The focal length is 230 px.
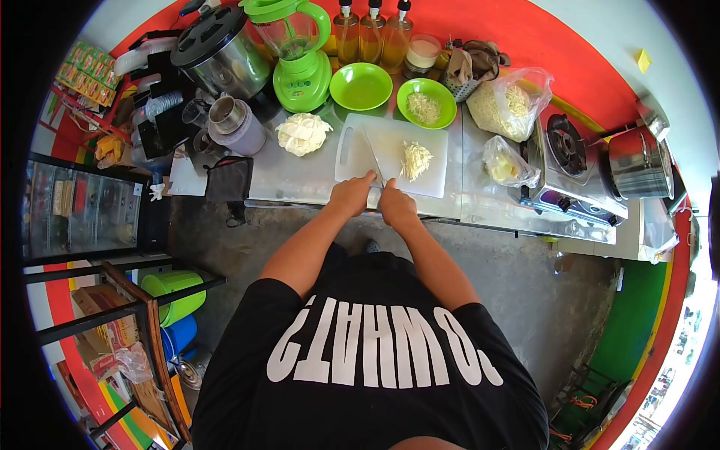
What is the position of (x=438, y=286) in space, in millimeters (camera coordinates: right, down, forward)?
(117, 107, 397)

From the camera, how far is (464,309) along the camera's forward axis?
349 millimetres

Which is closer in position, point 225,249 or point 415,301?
point 415,301

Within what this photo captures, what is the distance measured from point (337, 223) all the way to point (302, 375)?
296 millimetres

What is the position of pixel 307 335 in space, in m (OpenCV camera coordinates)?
(-0.080, 0.129, 0.247)

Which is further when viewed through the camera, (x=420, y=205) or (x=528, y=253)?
(x=528, y=253)

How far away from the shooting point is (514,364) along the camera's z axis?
0.228 meters

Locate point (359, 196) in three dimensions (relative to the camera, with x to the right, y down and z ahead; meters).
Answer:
(-0.032, -0.071, 0.510)

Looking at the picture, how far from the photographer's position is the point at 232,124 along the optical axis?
1.451 feet

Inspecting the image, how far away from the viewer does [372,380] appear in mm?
197

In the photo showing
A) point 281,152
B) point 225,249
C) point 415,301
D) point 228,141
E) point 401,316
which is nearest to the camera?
point 401,316

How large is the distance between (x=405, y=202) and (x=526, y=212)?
0.462 metres

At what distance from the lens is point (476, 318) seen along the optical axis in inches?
12.76

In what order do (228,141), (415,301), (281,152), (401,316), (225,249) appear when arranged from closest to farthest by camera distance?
1. (401,316)
2. (415,301)
3. (228,141)
4. (281,152)
5. (225,249)

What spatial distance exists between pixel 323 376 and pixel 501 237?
5.141 feet

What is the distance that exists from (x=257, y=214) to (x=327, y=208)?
43.91 inches

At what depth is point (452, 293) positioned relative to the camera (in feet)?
1.249

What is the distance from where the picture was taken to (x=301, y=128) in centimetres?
52.4

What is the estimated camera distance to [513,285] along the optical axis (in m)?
1.415

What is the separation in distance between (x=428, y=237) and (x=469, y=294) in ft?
0.451

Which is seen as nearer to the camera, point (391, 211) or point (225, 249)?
point (391, 211)

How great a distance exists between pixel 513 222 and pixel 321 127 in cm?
63.8

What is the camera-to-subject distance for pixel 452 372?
0.680ft
